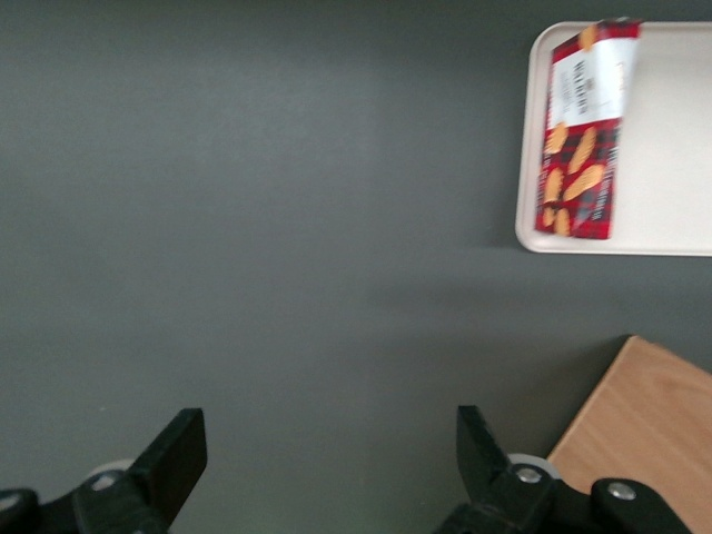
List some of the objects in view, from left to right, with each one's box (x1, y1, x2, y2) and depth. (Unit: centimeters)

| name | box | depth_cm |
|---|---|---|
| white tray | [516, 22, 712, 256] | 52.6 |
| red snack packet | [535, 19, 641, 239] | 42.6 |
| brown wooden board | [548, 337, 712, 533] | 47.8 |

